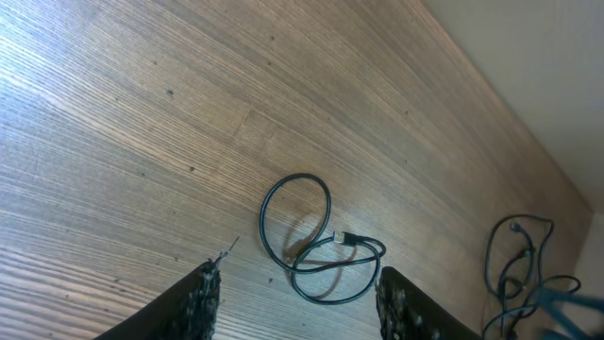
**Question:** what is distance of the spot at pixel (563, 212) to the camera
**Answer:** Roughly 0.739 metres

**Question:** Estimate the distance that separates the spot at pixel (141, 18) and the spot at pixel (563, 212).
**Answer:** Roughly 0.943 metres

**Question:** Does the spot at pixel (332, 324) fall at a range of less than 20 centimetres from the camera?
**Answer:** No

